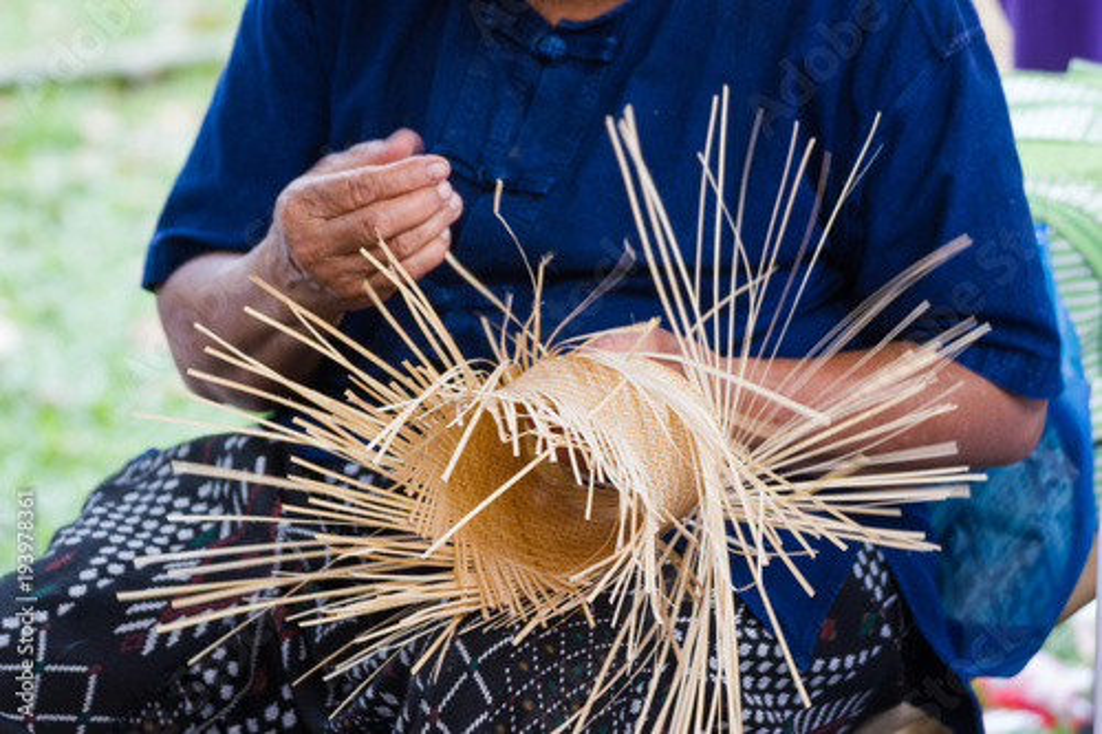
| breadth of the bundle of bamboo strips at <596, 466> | 43.0 centimeters |
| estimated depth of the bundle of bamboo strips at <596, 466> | 105.0 centimeters |
